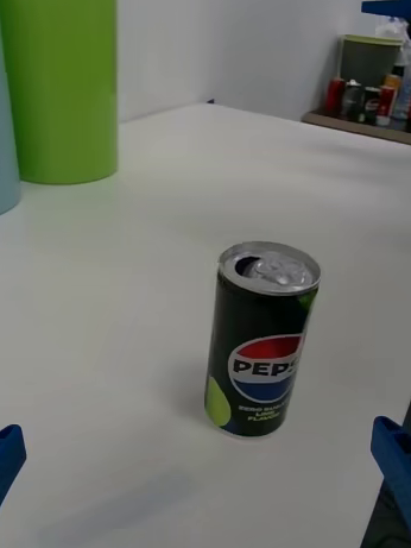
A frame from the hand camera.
At which pixel can you see a can, and how far away, in inches? It may not be in the frame, in which case answer unknown. Answer: 261,341, 9.1 in
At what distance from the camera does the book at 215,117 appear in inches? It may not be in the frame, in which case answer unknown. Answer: unknown
